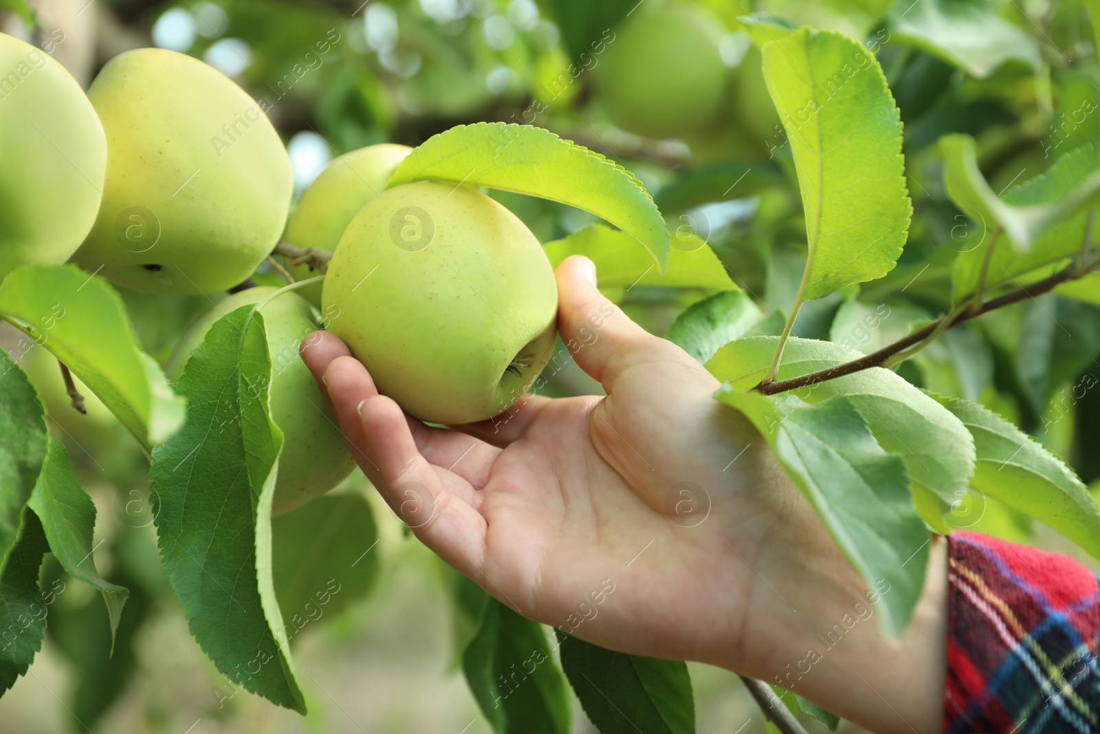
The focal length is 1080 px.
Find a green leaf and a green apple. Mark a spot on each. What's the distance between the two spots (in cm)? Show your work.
Green leaf: at (225, 508), depth ≈ 29.6 cm
Green apple: at (183, 176), depth ≈ 31.2 cm
Gap across the image ≈ 9.5 cm
Depth gap = 31.2 - 29.6 = 1.6 cm
Straight-line distance = √(gap across the image² + depth gap²) = √(9.5² + 1.6²) = 9.6 cm
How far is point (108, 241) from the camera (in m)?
0.32
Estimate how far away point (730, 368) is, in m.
0.33
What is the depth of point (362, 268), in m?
0.31
